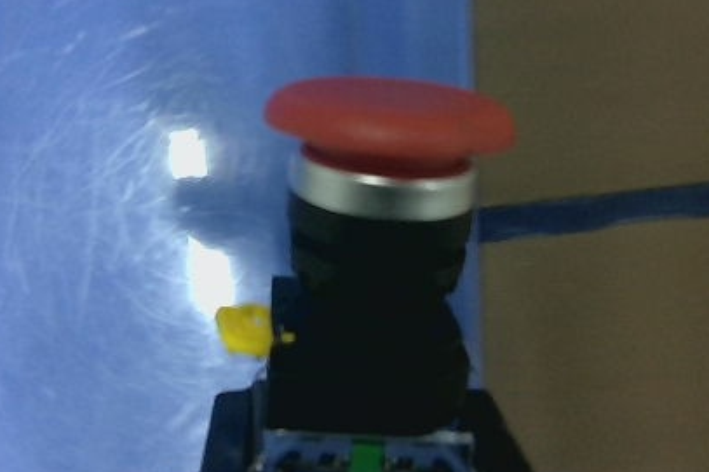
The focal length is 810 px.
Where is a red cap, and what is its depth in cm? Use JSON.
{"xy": [363, 124], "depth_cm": 12.9}
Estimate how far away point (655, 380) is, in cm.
23.0
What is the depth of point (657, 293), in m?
0.227
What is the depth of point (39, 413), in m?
0.229
